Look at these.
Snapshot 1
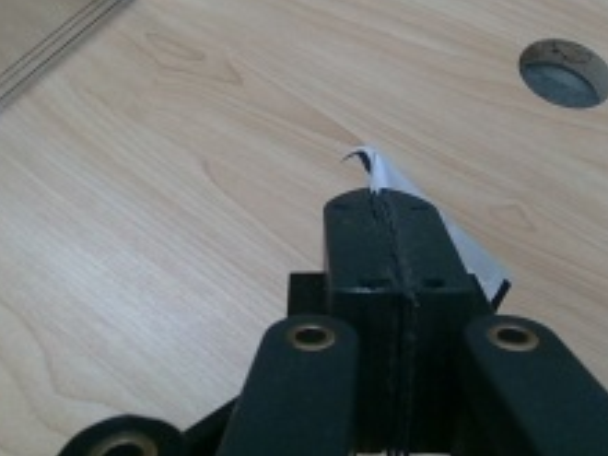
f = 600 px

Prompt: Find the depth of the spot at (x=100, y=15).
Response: Roughly 31.4 cm from the viewpoint.

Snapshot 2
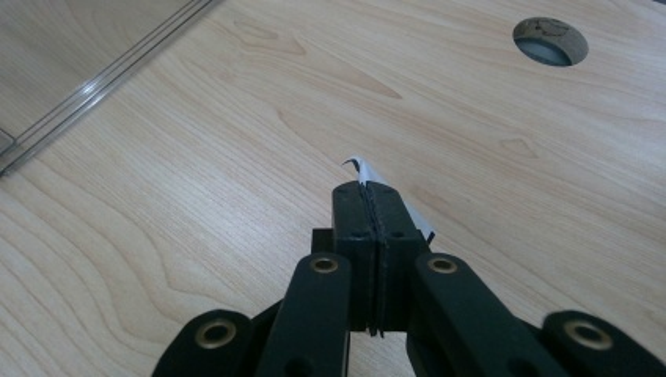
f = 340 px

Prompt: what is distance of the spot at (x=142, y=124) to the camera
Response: It's 20.1 cm away.

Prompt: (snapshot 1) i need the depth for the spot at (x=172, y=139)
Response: 28.0 cm.

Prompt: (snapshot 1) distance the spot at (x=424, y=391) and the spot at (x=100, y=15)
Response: That's roughly 29.5 cm.

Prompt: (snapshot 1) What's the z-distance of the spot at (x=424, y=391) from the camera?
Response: Close to 8.2 cm.

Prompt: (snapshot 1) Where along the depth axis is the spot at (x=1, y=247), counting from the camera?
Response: About 25.1 cm.

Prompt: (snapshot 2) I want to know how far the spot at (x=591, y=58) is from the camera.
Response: 22.6 cm from the camera.

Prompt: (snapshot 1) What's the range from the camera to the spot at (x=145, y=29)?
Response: The camera is 31.5 cm from the spot at (x=145, y=29).

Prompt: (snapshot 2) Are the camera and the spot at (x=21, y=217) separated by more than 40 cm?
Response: no

